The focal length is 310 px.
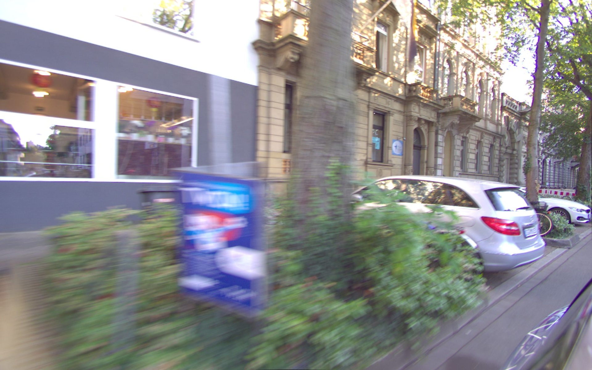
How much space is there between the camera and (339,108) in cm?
280

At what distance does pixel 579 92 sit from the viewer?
19.8 metres

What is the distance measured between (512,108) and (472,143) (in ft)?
24.8

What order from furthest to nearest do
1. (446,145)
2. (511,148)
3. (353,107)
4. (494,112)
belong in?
1. (511,148)
2. (494,112)
3. (446,145)
4. (353,107)

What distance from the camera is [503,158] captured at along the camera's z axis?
23.5 m

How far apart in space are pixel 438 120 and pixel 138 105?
46.2 feet

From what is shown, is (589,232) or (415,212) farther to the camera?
(589,232)

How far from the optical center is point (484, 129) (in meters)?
20.6

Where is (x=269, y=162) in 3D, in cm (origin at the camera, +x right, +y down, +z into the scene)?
(-17, -14, 235)

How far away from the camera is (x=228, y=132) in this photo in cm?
211

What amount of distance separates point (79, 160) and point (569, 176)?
53.2 meters

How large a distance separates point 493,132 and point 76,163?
2442 cm

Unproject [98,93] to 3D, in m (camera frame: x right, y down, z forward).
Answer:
(-4.19, -1.83, 6.62)

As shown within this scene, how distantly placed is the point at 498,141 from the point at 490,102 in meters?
3.12

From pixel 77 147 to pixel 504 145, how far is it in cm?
2678

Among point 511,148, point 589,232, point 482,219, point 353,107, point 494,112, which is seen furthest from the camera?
point 511,148

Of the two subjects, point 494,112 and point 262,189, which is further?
point 494,112

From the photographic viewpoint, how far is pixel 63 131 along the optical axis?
20.9ft

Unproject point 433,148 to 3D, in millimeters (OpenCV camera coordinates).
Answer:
(7409, -1670, 16005)

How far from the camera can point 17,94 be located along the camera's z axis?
32.6 ft

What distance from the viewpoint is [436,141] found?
16.5 meters

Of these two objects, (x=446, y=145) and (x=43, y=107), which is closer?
(x=43, y=107)

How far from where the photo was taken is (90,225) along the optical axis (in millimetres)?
3234
